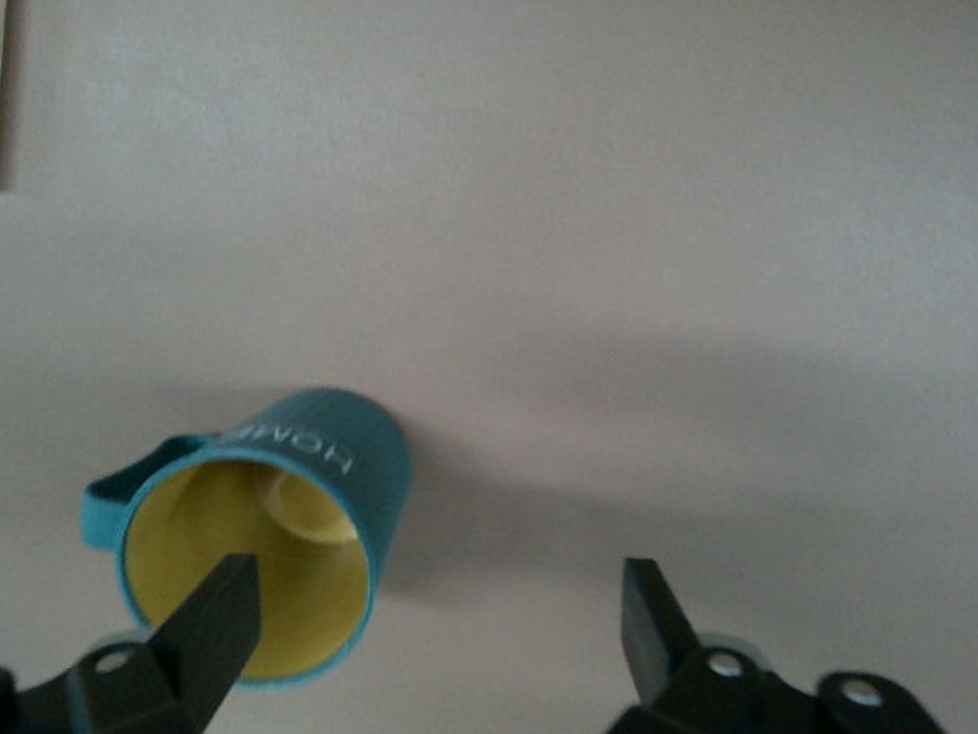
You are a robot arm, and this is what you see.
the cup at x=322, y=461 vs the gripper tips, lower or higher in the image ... higher
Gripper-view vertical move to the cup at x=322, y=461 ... up
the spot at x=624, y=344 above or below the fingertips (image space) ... above
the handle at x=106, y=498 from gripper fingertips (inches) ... 5.1
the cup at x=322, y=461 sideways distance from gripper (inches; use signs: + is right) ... -1.7
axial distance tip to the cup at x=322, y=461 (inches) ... 1.7
